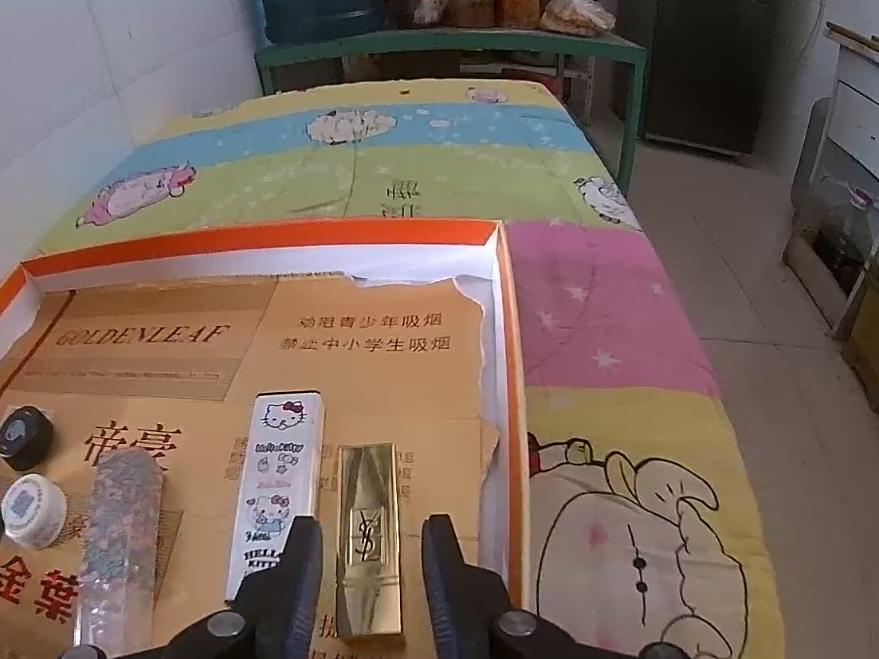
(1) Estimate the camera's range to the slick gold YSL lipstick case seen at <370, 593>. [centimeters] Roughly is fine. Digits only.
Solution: 12
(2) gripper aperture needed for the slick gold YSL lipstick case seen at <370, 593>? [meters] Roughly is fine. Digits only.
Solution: 0.02
